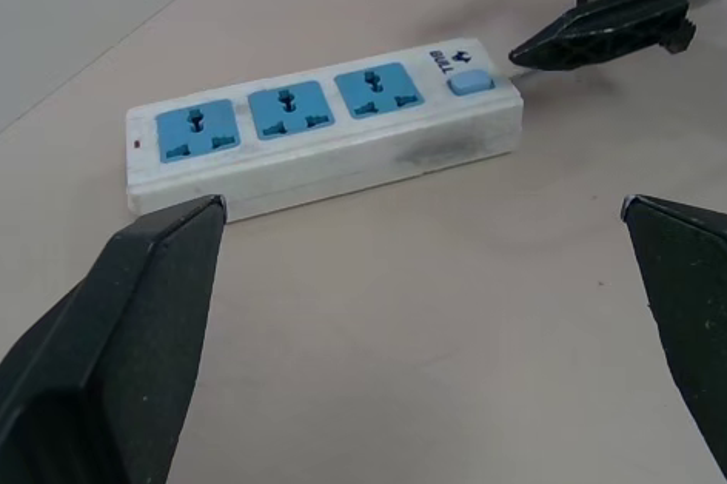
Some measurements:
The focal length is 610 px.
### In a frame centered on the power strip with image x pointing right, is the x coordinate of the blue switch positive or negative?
positive

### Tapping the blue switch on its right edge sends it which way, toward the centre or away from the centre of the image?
toward the centre

